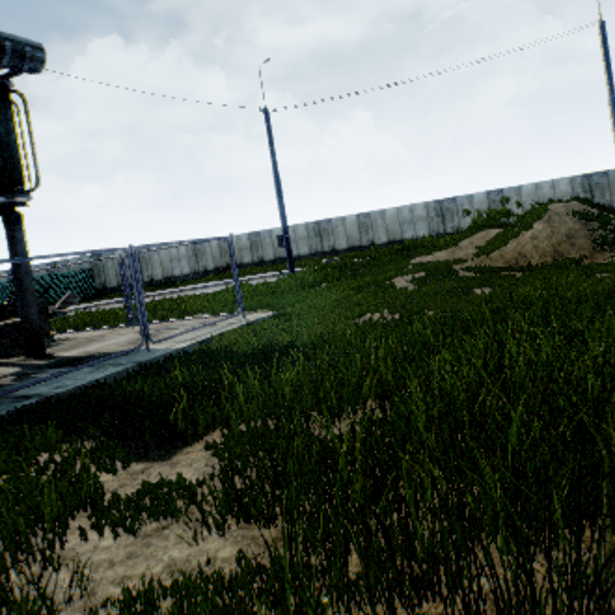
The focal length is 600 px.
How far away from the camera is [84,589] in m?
3.76

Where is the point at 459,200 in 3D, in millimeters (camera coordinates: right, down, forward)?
(12136, -8677, 46780)

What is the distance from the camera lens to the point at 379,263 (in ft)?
69.1

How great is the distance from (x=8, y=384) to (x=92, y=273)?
39.0m

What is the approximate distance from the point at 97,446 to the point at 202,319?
426 inches

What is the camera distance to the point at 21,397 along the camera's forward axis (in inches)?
376

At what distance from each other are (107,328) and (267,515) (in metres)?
15.9

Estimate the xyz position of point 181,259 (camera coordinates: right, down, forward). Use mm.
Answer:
(-10654, -4219, 50659)

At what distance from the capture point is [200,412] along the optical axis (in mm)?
6485

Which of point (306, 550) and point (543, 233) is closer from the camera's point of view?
point (306, 550)

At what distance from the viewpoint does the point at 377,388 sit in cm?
641

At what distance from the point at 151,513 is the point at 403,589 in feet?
7.25

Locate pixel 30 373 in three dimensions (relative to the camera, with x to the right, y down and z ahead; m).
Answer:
(-5.45, 1.25, 11.99)

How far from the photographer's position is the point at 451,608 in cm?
290

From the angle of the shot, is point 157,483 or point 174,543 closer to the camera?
point 174,543

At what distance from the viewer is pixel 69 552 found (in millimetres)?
4362

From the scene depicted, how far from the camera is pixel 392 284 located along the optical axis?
50.6 ft

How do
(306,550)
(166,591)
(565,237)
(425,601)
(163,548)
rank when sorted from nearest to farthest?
(425,601) → (166,591) → (306,550) → (163,548) → (565,237)

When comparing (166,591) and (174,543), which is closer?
(166,591)

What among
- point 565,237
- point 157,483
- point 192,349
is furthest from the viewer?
point 565,237

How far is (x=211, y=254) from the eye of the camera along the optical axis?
54636 millimetres

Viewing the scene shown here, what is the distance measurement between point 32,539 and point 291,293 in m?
14.1

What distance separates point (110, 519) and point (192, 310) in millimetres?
14290
